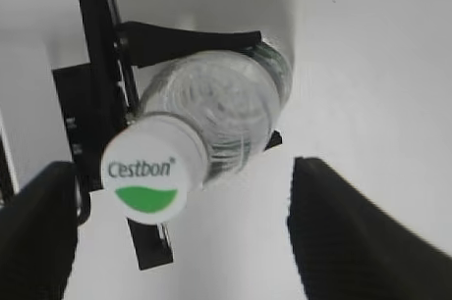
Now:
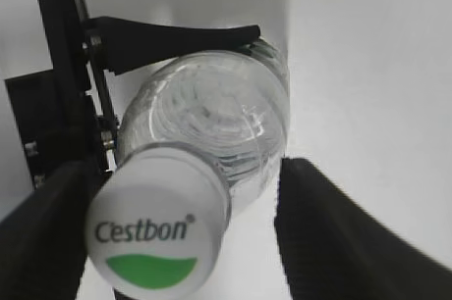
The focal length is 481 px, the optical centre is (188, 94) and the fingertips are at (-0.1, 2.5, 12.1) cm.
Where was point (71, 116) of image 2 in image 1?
[103, 100]
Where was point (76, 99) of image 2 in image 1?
[107, 87]
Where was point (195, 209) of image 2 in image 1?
[175, 154]
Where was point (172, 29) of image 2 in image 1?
[185, 33]
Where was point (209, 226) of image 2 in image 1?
[187, 168]
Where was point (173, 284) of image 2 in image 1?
[162, 209]
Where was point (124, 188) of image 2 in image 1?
[128, 139]
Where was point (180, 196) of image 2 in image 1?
[166, 145]
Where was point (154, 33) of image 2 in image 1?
[170, 36]
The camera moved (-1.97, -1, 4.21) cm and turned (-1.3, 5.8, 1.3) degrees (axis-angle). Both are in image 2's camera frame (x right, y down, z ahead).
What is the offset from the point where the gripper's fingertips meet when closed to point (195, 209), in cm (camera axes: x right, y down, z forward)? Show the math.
In image 1: (175, 154)
Lens distortion: small
Corrected for the turn = (175, 154) rotated by (1.3, -5.8, -1.3) degrees = (127, 144)
Parallax in x = 127 - 195 = -68 px
Pixels from centre = 127 - 188 = -61 px
Depth = (focal length * move right - pixels from centre * move ahead) / parallax = (481 * (-1.97) - (-61) * 4.21) / (-68) = (-947.57 - (-256.81)) / (-68) = -690.76 / (-68) = 10.2 cm
Right of the camera = (x - centre x) * depth / focal length = (195 - 188) * 10.2 / 481 = 0.1 cm
Down from the camera = (y - centre y) * depth / focal length = (209 - 94) * 10.2 / 481 = 2.4 cm
Offset = (right, down, depth) - fingertips = (0.1, 2.4, 10.2) - (-0.1, 2.5, 12.1) = (0.2, -0.1, -1.9) cm
If I closed now, would that point be between the fingertips? yes
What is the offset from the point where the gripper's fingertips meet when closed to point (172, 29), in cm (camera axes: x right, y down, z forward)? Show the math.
In image 1: (185, 33)
Lens distortion: small
Corrected for the turn = (185, 33) rotated by (1.3, -5.8, -1.3) degrees = (134, 22)
Parallax in x = 134 - 172 = -38 px
Pixels from centre = 134 - 188 = -54 px
Depth = (focal length * move right - pixels from centre * move ahead) / parallax = (481 * (-1.97) - (-54) * 4.21) / (-38) = (-947.57 - (-227.34)) / (-38) = -720.23 / (-38) = 19.0 cm
Right of the camera = (x - centre x) * depth / focal length = (172 - 188) * 19.0 / 481 = -0.6 cm
Down from the camera = (y - centre y) * depth / focal length = (29 - 94) * 19.0 / 481 = -2.6 cm
Offset = (right, down, depth) - fingertips = (-0.6, -2.6, 19.0) - (-0.1, 2.5, 12.1) = (-0.5, -5.1, 6.9) cm
If I closed now, would that point be between the fingertips? no
